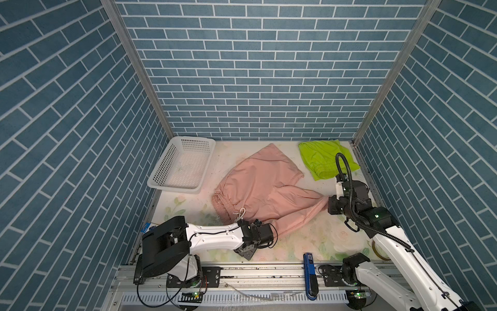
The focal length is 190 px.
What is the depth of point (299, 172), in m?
1.065
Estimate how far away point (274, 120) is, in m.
1.159
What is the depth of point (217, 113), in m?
1.128
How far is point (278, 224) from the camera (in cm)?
81.4
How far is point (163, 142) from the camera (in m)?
1.172
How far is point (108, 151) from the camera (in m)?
0.723
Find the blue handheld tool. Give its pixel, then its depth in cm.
(308, 259), 76.6 cm
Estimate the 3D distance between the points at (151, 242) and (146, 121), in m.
0.744
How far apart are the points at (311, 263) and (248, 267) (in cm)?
25.4
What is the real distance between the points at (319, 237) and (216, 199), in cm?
52.4
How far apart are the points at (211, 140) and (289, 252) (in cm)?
72.1
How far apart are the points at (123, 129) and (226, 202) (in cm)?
55.7
